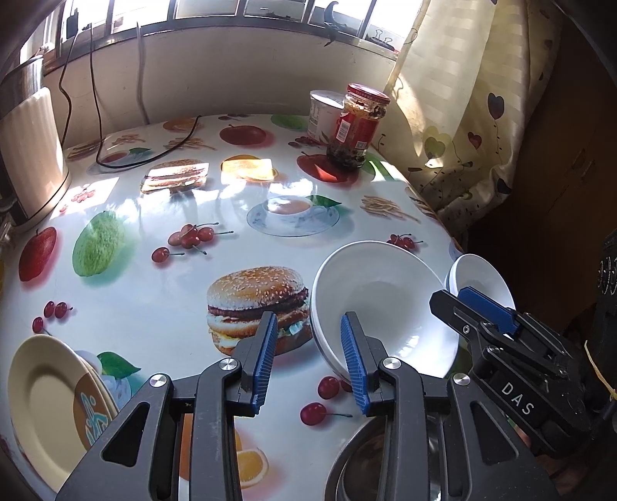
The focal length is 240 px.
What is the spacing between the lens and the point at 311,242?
0.252 meters

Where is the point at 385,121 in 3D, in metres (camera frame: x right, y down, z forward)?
(0.178, -0.313, 0.455)

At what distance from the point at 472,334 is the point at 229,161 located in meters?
0.342

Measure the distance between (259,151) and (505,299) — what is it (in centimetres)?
40.0

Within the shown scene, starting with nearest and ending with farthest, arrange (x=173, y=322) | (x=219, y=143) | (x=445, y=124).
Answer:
1. (x=173, y=322)
2. (x=219, y=143)
3. (x=445, y=124)

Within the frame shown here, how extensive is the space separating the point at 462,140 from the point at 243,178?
535 millimetres

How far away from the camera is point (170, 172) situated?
26.9cm

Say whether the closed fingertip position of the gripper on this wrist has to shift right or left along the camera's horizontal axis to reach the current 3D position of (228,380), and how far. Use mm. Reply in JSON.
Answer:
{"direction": "left", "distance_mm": 27}

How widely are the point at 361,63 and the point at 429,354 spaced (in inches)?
23.76

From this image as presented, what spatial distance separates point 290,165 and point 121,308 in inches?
11.31

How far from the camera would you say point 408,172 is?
50.2cm

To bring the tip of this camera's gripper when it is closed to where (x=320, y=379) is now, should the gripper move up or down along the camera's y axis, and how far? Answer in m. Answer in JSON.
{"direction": "down", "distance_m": 0.061}

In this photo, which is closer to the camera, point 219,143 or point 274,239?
point 274,239

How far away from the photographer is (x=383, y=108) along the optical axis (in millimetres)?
278

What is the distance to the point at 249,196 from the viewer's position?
273 mm

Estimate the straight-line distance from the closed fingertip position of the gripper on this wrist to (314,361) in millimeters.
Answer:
70

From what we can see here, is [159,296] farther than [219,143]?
No

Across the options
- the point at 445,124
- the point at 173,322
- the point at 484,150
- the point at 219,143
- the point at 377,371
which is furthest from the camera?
the point at 484,150

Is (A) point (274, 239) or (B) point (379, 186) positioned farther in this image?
(B) point (379, 186)

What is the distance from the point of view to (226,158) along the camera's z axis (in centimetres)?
31.2

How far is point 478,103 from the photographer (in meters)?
0.371

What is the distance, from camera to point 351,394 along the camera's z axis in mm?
168

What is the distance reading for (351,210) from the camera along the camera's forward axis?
0.988 ft

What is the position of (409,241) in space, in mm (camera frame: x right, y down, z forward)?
(136, -23, 293)

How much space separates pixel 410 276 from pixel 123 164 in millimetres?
404

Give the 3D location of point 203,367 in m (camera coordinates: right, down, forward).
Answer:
(-0.079, 0.083, 0.155)

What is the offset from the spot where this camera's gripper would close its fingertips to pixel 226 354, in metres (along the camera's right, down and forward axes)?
(-0.062, 0.040, 0.035)
